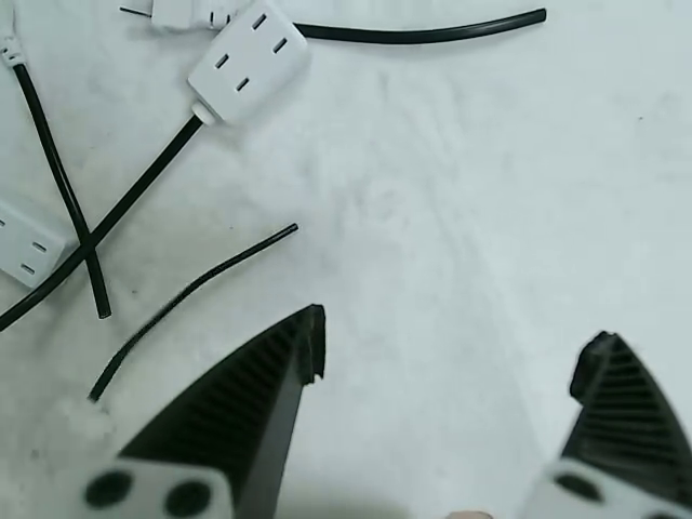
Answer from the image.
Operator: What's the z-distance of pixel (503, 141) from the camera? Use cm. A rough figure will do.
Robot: 21
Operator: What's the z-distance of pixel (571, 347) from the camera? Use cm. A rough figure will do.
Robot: 22
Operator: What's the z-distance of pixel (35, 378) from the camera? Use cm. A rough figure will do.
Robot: 26
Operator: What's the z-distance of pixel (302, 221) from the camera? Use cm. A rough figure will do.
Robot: 23
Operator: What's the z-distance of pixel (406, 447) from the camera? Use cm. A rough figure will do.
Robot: 24
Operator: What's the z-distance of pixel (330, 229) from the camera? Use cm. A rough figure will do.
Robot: 23
